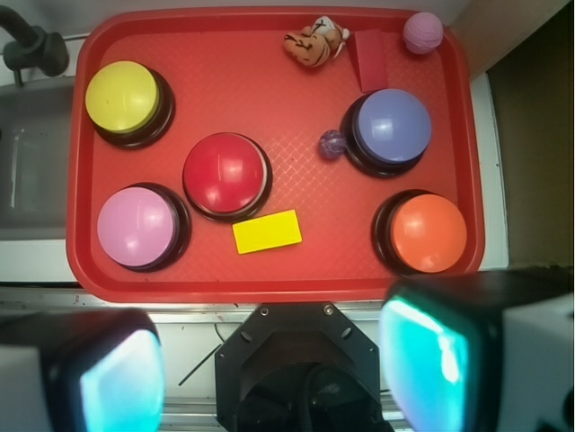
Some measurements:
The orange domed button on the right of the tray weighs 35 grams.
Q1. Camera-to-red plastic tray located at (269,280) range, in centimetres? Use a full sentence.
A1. Judging by eye, the red plastic tray located at (269,280) is 29.2 centimeters from the camera.

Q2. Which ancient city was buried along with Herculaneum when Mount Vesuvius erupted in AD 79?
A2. The city of Pompeii was buried in that eruption.

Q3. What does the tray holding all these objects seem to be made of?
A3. The tray seems to be made of plastic.

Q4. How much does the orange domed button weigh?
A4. The orange domed button weighs 35 grams.

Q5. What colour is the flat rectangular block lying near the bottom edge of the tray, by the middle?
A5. Bright yellow

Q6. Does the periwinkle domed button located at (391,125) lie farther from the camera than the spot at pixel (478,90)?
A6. No.

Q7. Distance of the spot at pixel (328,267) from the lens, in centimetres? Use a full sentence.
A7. The spot at pixel (328,267) lies at roughly 29.4 centimeters from the camera.

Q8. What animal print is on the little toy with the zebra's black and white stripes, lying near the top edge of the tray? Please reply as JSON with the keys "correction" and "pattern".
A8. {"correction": "The little toy is not black and white like a zebra; it is orange and white with dark stripes.", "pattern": "tiger-like stripes"}

